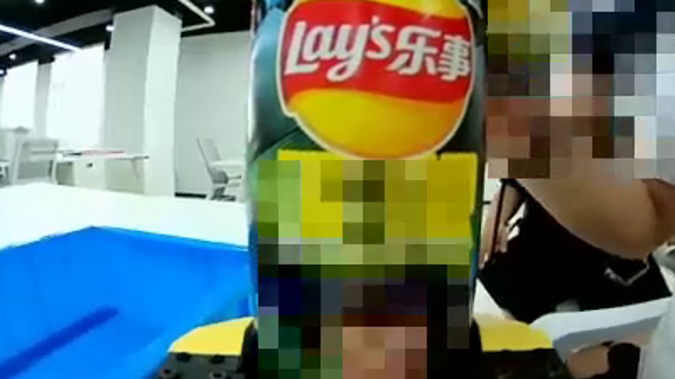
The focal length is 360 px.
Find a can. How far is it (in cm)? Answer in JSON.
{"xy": [367, 112], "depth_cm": 6.5}
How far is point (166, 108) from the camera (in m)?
3.789
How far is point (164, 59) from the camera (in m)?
3.725
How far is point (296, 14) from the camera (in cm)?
6.7
